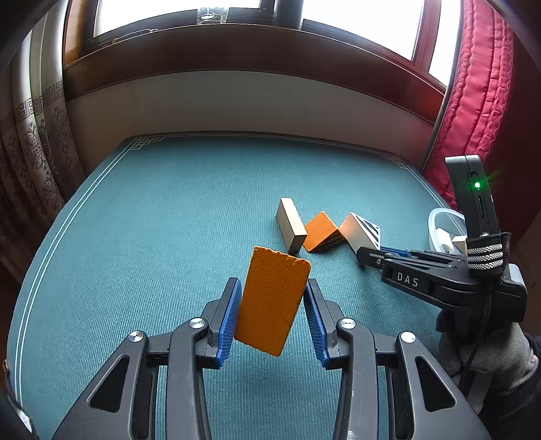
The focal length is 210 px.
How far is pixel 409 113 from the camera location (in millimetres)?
420

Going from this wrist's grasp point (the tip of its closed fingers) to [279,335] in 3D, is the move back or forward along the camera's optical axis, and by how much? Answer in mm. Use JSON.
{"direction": "back", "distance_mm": 33}

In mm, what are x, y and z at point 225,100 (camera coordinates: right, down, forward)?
(-103, -288, 396)

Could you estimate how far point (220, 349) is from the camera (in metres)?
0.07

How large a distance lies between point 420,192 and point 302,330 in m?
0.42

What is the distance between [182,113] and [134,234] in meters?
0.34

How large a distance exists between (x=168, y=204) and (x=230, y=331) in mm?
217

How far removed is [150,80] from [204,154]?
0.25 metres

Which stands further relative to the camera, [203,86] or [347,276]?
[203,86]

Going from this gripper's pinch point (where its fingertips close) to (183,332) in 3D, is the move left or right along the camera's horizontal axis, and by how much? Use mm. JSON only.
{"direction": "left", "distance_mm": 34}

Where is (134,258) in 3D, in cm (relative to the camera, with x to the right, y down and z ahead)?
(-14.5, 3.1, 18.6)

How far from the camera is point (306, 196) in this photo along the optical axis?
0.978 feet

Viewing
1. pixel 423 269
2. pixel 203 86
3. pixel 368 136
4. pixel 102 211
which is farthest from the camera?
pixel 368 136

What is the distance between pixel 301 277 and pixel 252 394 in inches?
4.15

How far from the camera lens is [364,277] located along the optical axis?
208mm

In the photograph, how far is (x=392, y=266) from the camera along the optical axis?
142 millimetres

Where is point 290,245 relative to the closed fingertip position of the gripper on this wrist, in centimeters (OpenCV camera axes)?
(2.1, -1.9, 8.1)

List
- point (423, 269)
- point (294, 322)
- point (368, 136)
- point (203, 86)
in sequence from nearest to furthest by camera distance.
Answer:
1. point (423, 269)
2. point (294, 322)
3. point (203, 86)
4. point (368, 136)

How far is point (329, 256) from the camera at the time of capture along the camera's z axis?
222 mm

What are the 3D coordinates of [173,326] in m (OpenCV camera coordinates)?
(-0.081, 0.081, 0.147)

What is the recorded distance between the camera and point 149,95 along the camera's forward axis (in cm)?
34.9

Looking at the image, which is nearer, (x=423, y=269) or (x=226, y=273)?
(x=423, y=269)

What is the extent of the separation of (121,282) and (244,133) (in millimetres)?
406

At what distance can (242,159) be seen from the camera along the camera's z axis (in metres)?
0.35

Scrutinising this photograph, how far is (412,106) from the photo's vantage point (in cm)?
40.0

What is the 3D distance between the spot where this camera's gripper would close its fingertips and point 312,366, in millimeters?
82

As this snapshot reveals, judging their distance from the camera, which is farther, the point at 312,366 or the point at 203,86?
the point at 203,86
